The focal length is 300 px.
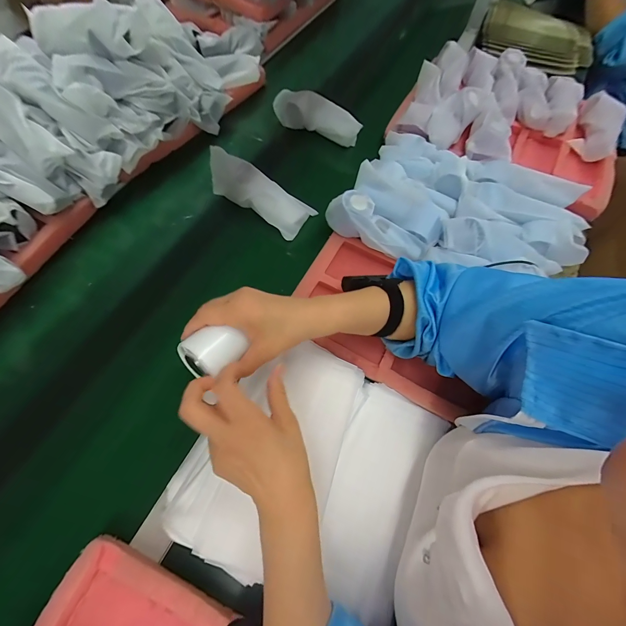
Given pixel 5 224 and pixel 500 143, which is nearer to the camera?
pixel 5 224

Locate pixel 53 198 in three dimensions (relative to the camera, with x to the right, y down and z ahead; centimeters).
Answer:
(-41.2, -18.2, 47.4)

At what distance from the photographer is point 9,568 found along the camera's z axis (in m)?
0.335

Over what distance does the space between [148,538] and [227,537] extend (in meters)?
0.107

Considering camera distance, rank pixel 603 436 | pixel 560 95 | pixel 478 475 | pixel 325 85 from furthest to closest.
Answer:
pixel 325 85 → pixel 560 95 → pixel 478 475 → pixel 603 436

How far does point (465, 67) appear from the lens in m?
0.702

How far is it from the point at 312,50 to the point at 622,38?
0.920 meters

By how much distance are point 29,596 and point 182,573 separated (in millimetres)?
154

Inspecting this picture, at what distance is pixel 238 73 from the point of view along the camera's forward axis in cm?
63.7

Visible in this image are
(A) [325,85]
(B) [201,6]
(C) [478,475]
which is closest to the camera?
(C) [478,475]

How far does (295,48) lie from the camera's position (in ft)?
2.986

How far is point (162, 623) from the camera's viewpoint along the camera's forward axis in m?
0.299

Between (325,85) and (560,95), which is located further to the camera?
(325,85)

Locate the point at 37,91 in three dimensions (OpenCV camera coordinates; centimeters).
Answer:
(-43.5, -35.0, 47.1)

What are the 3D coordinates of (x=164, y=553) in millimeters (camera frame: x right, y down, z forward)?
(-170, 273, 339)

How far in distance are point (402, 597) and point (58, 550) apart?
38.6 centimetres

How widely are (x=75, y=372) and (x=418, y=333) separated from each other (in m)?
0.618

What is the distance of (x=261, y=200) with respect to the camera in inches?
19.91

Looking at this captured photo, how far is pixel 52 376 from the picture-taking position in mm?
545

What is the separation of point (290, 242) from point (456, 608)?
19.09 inches

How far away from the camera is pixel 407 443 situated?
392 mm

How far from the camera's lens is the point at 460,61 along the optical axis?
0.706 metres

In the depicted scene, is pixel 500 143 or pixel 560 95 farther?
pixel 560 95
